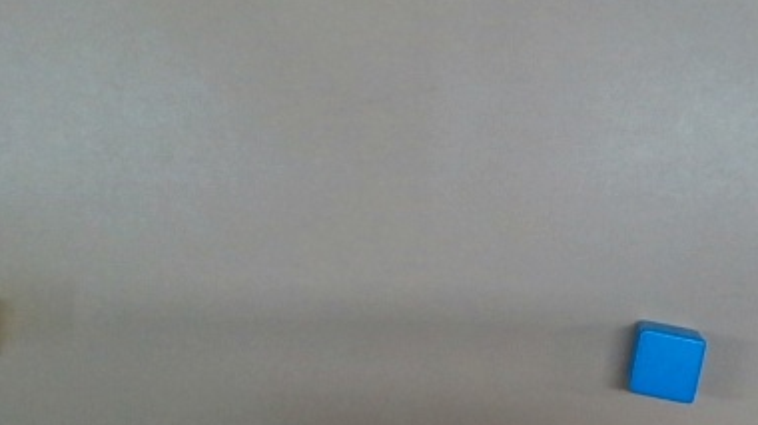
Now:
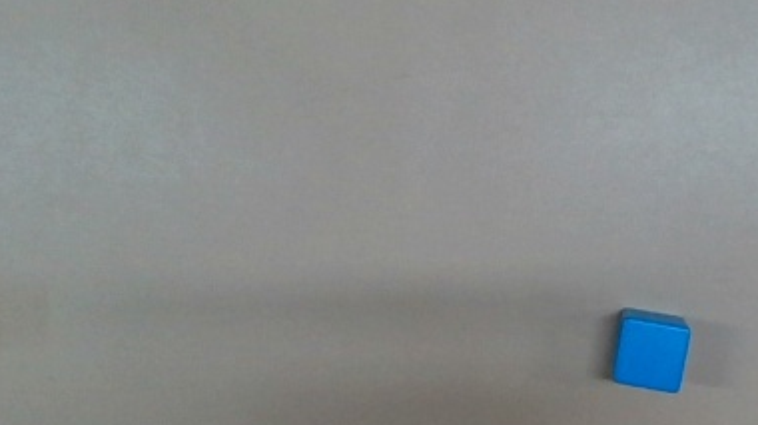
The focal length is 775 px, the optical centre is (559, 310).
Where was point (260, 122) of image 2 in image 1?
[291, 130]
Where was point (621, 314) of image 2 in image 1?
[637, 326]
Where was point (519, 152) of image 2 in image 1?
[542, 166]
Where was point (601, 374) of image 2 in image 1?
[617, 384]
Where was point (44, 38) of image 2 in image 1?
[84, 44]
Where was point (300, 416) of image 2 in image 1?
[318, 418]
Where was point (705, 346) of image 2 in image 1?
[719, 358]
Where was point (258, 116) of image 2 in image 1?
[289, 124]
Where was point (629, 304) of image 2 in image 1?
[645, 316]
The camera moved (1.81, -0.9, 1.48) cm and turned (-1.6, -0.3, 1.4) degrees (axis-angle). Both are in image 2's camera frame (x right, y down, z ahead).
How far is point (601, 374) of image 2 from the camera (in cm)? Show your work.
Match in image 1: (617, 384)
Lens distortion: small
Corrected for the turn = (617, 384) rotated by (1.6, 0.3, -1.4) degrees = (622, 361)
Disparity in x = 622 − 601 = 21 px
Pixels from centre = 622 − 559 = 63 px
Depth = (focal length × move right − pixels from centre × move ahead) ÷ disparity = (775 × 1.81 − 63 × 1.48) ÷ 21 = (1402.75 − 93.24) ÷ 21 = 1309.51 ÷ 21 = 62.4 cm
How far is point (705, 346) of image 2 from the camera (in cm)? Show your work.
Match in image 1: (719, 358)
Lens distortion: small
Corrected for the turn = (719, 358) rotated by (1.6, 0.3, -1.4) degrees = (724, 332)
Disparity in x = 724 − 705 = 19 px
Pixels from centre = 724 − 559 = 165 px
Depth = (focal length × move right − pixels from centre × move ahead) ÷ disparity = (775 × 1.81 − 165 × 1.48) ÷ 19 = (1402.75 − 244.2) ÷ 19 = 1158.55 ÷ 19 = 61.0 cm
